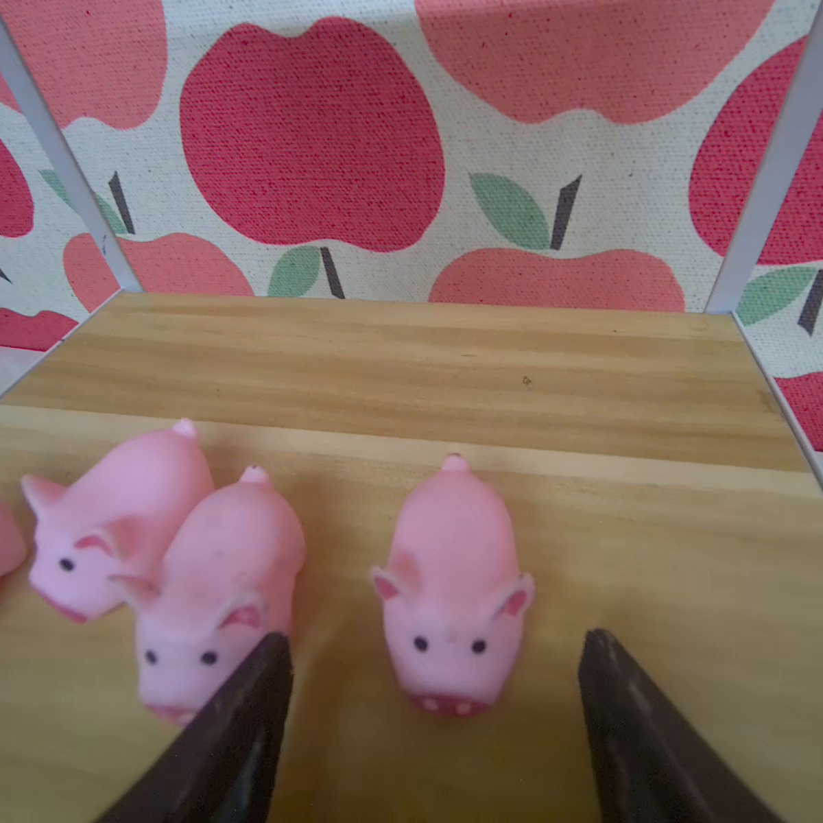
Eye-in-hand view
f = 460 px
1. Does the width of the end pig at pixel 450,570 exceed 2.2 inches? Answer yes or no.
No
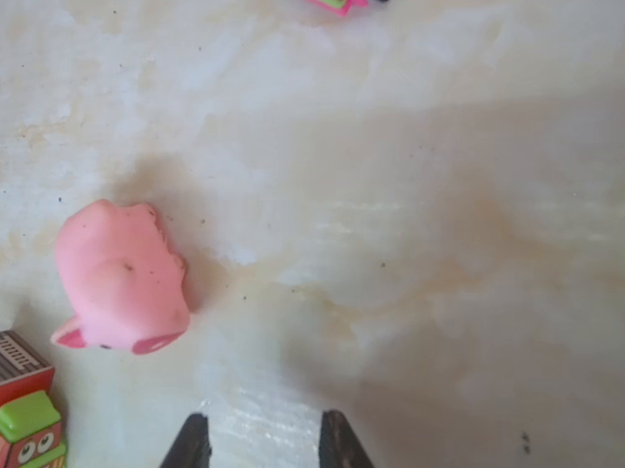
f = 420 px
2. Does the width of the pig at pixel 122,272 exceed 0.6 inches? Answer yes or no.
Yes
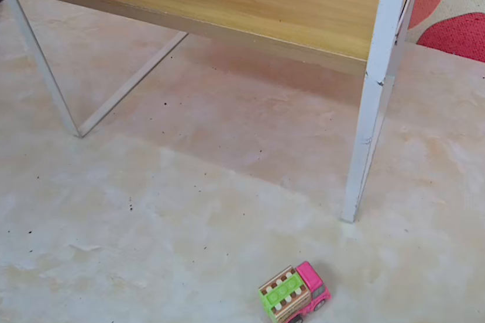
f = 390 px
3. Does the width of the pink truck at pixel 292,296 exceed 0.86 inches? Answer yes or no.
Yes
